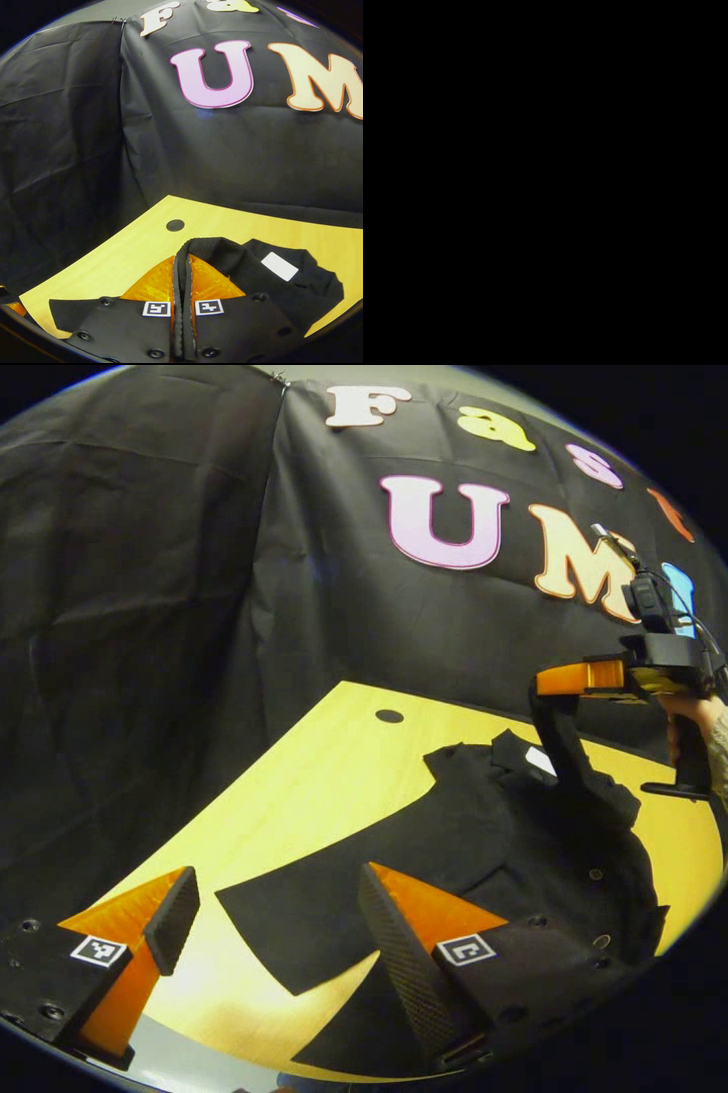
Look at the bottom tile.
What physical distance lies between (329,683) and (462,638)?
36.9 cm

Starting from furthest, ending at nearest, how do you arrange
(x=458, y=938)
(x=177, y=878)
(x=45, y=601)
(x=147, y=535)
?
(x=147, y=535) > (x=45, y=601) > (x=177, y=878) > (x=458, y=938)

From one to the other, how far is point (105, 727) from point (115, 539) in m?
0.364

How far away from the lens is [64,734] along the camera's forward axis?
12.36 inches

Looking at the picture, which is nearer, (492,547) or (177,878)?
(177,878)

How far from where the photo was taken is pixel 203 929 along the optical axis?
6.81 inches

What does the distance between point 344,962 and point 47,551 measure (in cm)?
60.7

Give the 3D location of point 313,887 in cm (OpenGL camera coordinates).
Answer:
(-3.5, -14.9, -23.4)

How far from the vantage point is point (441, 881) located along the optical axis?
0.251 metres

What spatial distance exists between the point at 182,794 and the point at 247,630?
0.495m

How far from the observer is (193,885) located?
0.361 ft

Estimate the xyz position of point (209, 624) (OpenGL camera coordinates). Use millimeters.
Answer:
(-319, 262, -597)

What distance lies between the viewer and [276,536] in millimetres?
673

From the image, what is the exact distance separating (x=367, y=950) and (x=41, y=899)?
1.856ft

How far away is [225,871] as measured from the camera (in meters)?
0.227

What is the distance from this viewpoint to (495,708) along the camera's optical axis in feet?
2.520

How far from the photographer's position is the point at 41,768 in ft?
0.912

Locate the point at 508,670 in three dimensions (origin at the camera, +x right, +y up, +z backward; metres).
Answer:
(0.363, 0.157, -0.725)

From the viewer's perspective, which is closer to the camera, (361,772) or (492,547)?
(361,772)

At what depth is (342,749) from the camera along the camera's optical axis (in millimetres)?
430

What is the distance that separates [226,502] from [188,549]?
0.189m

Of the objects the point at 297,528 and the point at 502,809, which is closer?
the point at 502,809

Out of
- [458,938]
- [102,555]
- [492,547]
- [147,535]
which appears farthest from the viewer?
[492,547]
